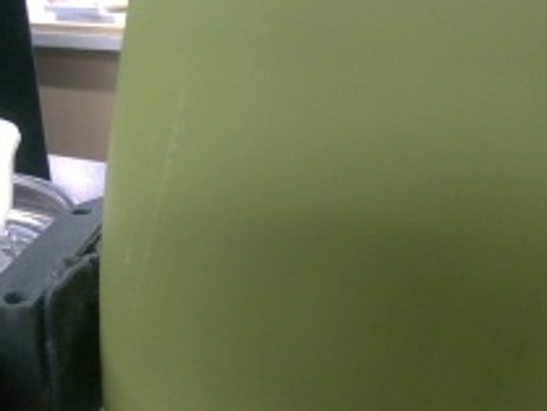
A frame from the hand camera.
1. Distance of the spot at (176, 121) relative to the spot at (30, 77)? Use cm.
about 148.8 cm
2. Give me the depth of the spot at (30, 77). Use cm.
about 139.3 cm
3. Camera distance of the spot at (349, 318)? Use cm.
about 6.0 cm
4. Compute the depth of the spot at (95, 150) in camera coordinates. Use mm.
about 1713 mm
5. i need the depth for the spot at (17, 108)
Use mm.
about 1413 mm
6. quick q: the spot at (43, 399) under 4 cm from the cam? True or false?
false
